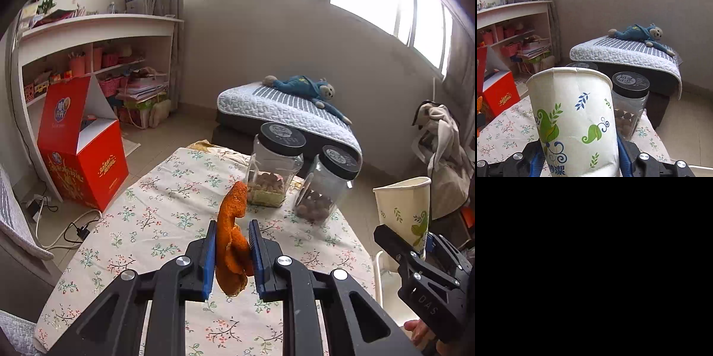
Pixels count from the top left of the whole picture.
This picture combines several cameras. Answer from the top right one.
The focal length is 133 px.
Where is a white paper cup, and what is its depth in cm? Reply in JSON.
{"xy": [576, 130], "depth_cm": 8.0}
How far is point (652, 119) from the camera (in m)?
0.627
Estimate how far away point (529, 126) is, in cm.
40.4
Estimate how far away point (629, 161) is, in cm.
7.7
